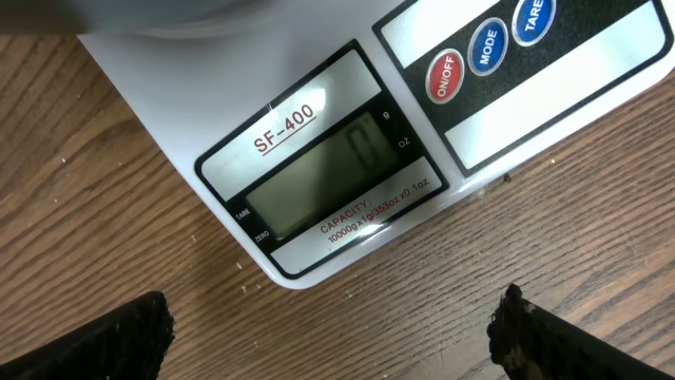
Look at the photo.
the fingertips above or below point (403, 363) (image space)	above
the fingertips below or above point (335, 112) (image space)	below
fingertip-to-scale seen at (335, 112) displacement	0.000 metres to the right, 0.047 metres up and 0.038 metres forward
